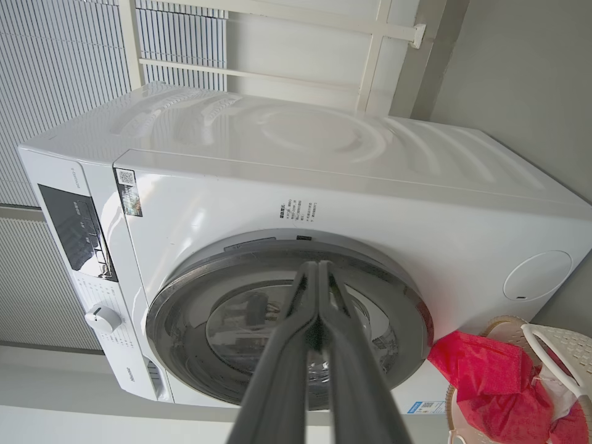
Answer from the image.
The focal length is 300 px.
From this vantage point, how far off is the surface at [55, 174]? Report lengths in inches. 16
Measured from the camera, is the surface at [294, 153] farther than the door at [247, 327]? nope
I need to know if the surface at [542, 186] is closer than 8 in to the camera. nope
Determine whether the surface at [528, 217] is positioned farther from the camera than the surface at [221, 132]. nope
What's the difference between how far the surface at [7, 108] is and how far the surface at [6, 22] is from the camera? Report lengths in inches. 7
how far the surface at [221, 132] from the door at [247, 327]
Report lengths in inches. 13
